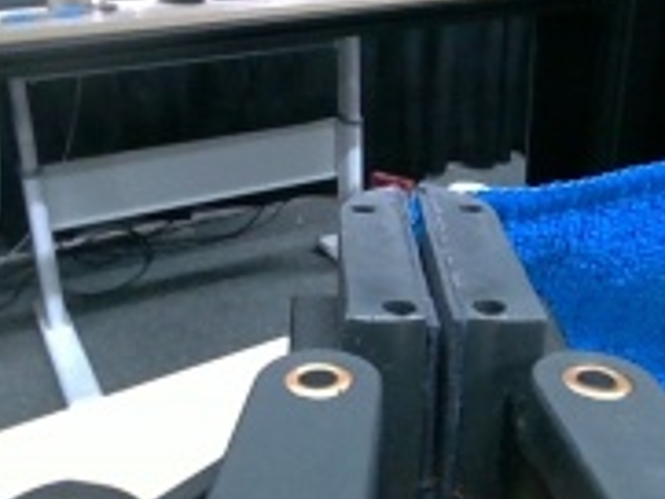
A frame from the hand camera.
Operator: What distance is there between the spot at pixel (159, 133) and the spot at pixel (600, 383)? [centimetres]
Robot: I get 211.6 cm.
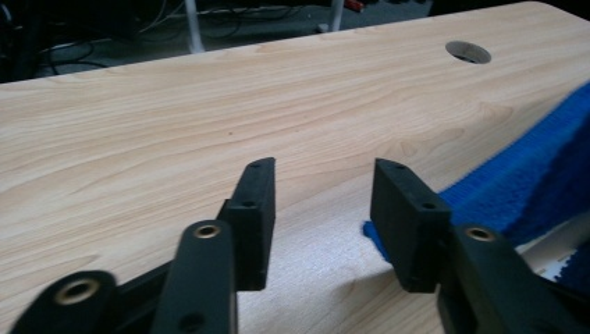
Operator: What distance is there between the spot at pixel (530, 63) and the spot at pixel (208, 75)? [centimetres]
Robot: I get 34.1 cm.
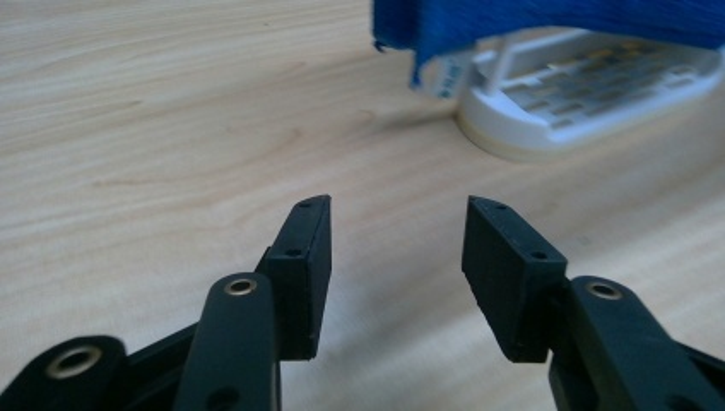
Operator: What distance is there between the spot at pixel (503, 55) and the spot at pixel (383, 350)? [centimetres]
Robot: I get 13.4 cm.
